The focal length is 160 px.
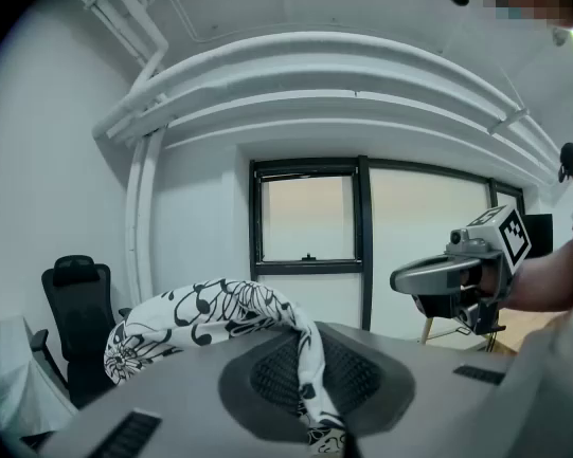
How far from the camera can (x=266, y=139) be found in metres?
1.037

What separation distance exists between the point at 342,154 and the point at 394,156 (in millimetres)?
452

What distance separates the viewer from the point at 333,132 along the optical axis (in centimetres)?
97.5

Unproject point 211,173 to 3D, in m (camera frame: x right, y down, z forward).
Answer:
(-0.543, -0.398, 1.098)

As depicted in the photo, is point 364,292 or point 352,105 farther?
point 364,292

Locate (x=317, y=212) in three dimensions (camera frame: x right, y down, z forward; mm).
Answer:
(251, -142, 1299)

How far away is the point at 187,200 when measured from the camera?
1119mm

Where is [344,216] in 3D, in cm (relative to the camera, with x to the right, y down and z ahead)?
(47.7, -11.0, 126.1)

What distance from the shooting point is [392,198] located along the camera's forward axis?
3.796 ft

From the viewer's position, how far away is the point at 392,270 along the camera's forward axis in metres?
1.106

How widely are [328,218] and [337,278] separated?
504 millimetres

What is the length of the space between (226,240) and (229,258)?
0.118 metres

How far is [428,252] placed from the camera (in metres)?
1.066

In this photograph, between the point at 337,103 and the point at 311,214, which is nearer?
the point at 337,103

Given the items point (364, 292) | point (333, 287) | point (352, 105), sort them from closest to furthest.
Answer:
point (352, 105)
point (364, 292)
point (333, 287)

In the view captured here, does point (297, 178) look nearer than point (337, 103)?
No

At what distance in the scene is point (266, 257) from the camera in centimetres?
134.5

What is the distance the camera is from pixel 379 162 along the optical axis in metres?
1.183

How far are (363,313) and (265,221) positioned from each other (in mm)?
1114

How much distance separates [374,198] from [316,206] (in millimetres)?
488

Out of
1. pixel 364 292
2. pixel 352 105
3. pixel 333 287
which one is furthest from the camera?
pixel 333 287

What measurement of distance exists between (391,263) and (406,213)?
0.456 meters

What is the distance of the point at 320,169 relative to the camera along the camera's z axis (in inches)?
48.05
